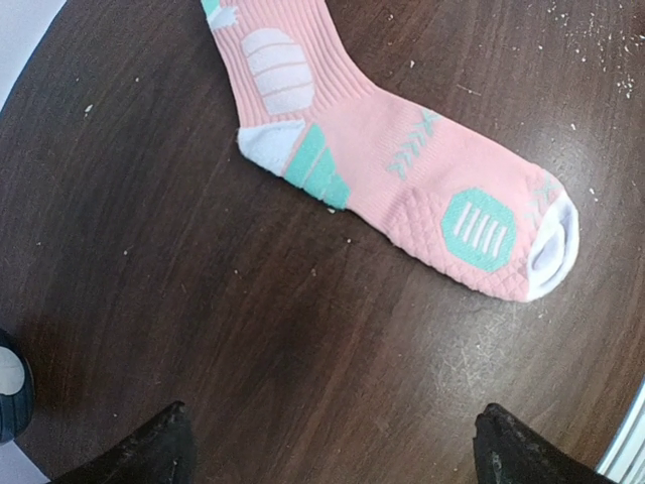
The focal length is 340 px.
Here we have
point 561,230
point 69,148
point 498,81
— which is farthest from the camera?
point 69,148

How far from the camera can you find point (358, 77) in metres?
0.202

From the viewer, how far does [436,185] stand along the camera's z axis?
0.196 meters

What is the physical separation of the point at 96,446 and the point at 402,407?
25.8 cm

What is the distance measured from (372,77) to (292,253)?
133 mm

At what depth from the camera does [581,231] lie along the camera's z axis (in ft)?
0.644

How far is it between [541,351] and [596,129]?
0.578 ft

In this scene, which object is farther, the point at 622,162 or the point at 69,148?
the point at 69,148

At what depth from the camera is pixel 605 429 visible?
0.605 ft

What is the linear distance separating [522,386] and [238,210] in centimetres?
22.5

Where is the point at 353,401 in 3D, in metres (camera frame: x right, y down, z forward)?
(0.014, 0.095, 0.201)

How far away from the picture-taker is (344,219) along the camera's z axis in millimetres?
208

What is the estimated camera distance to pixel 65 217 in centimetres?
22.5

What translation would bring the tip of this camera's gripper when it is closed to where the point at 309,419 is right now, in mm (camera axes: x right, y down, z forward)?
(-15, 56, 109)

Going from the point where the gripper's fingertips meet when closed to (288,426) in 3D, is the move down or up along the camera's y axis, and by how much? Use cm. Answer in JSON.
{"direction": "down", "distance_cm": 6.1}

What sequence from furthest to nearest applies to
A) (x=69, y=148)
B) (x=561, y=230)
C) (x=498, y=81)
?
(x=69, y=148)
(x=498, y=81)
(x=561, y=230)

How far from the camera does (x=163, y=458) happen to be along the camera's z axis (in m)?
0.074

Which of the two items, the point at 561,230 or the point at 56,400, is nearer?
the point at 561,230

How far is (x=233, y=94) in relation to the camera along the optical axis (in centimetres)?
21.9

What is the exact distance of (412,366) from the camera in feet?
0.656

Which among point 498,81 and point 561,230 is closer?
point 561,230

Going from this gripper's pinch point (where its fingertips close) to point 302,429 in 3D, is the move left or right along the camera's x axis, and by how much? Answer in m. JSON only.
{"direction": "left", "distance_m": 0.020}

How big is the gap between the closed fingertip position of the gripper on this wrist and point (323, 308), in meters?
0.115

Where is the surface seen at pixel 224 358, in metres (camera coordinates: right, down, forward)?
(-0.070, 0.070, 0.208)

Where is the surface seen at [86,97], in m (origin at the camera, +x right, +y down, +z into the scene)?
(-0.223, -0.141, 0.231)

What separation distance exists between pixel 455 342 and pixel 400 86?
6.83 inches

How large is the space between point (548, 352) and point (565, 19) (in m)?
0.285
